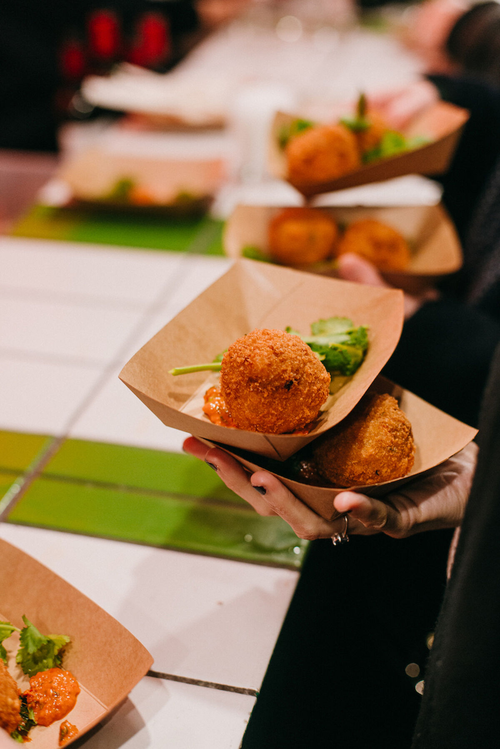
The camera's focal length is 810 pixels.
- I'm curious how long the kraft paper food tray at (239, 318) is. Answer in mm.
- 145 mm
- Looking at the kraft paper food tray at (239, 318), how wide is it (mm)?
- 100 mm
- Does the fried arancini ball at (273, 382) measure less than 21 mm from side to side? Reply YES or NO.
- NO
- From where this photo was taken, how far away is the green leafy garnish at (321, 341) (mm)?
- 391 mm
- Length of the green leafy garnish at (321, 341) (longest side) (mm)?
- 97 mm
